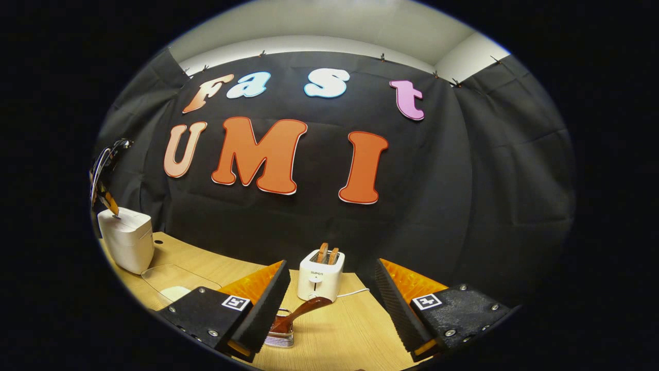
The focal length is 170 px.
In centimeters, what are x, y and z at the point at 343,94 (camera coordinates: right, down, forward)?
(5.4, -46.3, 60.4)

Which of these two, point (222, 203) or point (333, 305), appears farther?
point (222, 203)

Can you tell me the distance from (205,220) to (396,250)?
81.3 cm

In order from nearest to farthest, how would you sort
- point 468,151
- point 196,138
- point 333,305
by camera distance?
1. point 333,305
2. point 196,138
3. point 468,151

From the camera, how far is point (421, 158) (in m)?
0.615

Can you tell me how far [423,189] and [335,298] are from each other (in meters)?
0.563

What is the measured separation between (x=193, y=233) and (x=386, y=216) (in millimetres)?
865

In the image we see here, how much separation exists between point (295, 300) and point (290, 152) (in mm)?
576

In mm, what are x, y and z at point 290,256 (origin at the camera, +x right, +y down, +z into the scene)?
(-162, 311, 602)

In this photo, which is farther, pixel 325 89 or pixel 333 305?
pixel 325 89

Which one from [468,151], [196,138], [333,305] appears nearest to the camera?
[333,305]

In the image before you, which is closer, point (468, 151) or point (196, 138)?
point (196, 138)

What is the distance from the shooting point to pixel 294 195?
579mm

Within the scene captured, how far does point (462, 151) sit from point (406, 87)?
48.1 centimetres

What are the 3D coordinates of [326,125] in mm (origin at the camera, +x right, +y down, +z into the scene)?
(-16, -272, 587)

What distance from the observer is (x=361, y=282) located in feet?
1.800

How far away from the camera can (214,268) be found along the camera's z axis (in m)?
0.459

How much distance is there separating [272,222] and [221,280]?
0.335m

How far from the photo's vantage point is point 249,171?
21.66 inches

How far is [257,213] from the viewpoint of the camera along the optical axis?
1.858 ft

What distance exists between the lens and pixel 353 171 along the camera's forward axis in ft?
1.948

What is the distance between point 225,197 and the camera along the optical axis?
544 millimetres

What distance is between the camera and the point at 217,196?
21.19 inches
